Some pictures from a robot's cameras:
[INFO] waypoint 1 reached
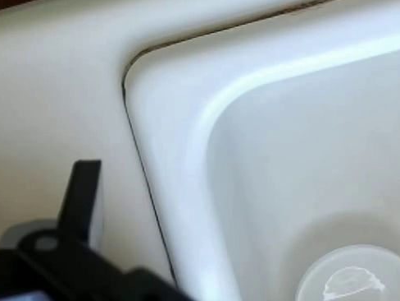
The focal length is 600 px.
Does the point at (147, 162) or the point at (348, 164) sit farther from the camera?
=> the point at (348, 164)
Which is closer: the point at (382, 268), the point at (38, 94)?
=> the point at (38, 94)
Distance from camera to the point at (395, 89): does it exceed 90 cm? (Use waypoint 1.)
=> no
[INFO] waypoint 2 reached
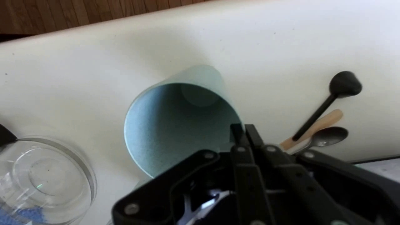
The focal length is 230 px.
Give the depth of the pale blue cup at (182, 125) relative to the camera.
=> 24.1 cm
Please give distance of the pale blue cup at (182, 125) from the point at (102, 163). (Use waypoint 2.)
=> 17.1 cm
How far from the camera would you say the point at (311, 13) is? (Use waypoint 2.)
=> 27.1 cm
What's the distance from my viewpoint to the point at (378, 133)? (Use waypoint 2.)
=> 31.9 cm
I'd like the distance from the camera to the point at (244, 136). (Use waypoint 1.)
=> 62.5 cm
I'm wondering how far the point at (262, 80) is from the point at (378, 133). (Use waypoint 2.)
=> 18.3 cm
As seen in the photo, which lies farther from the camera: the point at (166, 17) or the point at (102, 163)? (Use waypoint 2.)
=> the point at (102, 163)
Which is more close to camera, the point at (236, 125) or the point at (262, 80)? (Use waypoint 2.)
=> the point at (236, 125)
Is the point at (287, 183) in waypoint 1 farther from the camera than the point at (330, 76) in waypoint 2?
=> yes
